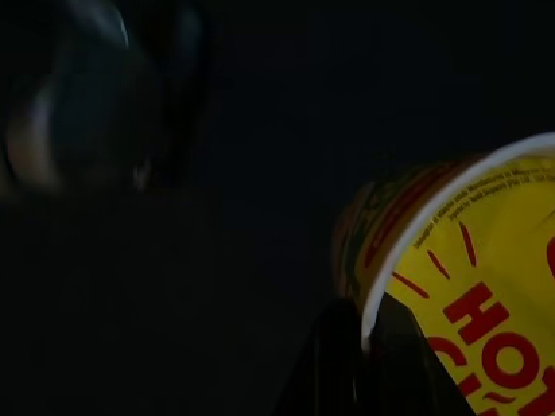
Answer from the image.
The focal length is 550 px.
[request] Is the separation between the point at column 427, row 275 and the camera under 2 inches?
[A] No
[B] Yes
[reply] [A]
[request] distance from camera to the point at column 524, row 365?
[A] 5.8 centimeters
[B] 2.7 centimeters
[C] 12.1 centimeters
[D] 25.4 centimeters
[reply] [C]
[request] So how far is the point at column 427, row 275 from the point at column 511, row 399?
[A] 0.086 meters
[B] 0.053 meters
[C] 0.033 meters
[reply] [C]
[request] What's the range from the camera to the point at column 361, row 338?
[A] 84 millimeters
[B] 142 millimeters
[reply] [A]
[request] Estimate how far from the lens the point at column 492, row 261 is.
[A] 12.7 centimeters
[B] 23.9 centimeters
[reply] [A]
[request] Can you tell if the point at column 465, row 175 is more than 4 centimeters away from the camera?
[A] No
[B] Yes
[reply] [B]
